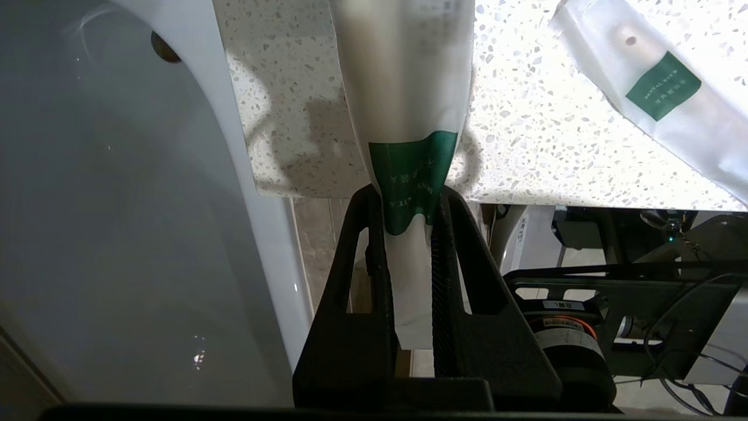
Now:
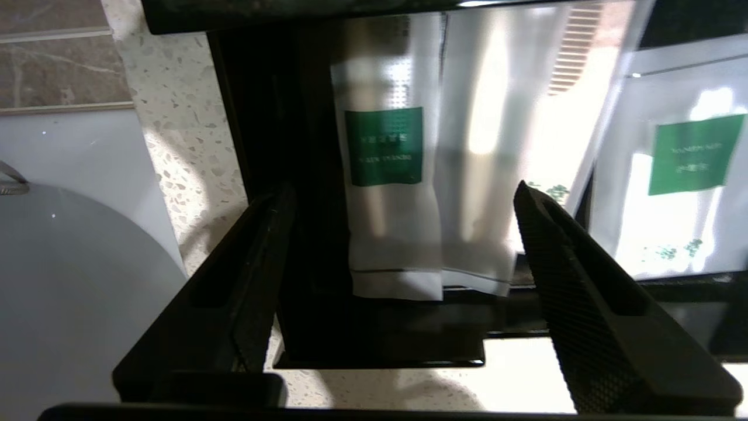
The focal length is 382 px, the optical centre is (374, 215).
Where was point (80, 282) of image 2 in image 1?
[111, 149]
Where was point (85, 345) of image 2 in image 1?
[119, 213]
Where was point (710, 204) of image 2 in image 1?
out of view
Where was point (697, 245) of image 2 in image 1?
out of view
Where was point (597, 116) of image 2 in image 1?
out of view
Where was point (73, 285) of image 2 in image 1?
[105, 151]
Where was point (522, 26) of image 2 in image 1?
out of view
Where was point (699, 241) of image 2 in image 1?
out of view
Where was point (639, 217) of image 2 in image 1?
out of view
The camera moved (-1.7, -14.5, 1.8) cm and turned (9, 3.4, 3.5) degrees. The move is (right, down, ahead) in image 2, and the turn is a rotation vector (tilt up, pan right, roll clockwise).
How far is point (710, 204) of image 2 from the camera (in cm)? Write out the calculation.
Same point in image 1: out of view, so can't triangulate
Estimated depth ≈ 15.0 cm
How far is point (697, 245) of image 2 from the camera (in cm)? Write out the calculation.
Same point in image 1: out of view, so can't triangulate
Estimated depth ≈ 15.8 cm
